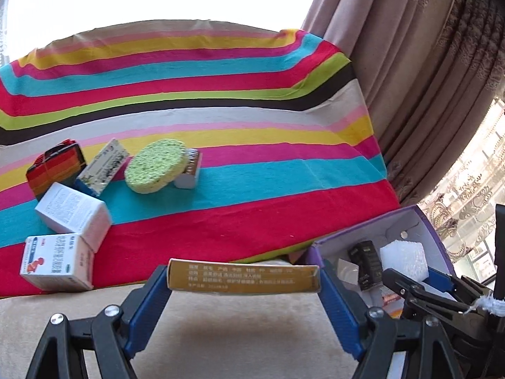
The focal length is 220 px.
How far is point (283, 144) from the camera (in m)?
0.348
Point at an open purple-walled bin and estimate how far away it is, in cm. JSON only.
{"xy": [413, 218], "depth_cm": 35.2}
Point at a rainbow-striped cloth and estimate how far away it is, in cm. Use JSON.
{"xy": [242, 138], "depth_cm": 33.4}
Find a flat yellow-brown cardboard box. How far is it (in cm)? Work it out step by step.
Location: (243, 278)
Opposite edges: (243, 295), (244, 263)
Size in pixels = sqrt((244 - 243)^2 + (295 - 263)^2) = 32 px
Physical size: about 1.6 cm
Depth = focal length * physical size / size in pixels = 220 * 1.6 / 32 = 11.0 cm
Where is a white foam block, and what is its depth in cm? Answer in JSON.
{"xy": [403, 259], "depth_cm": 17.1}
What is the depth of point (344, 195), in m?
0.307
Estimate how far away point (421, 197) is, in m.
0.758
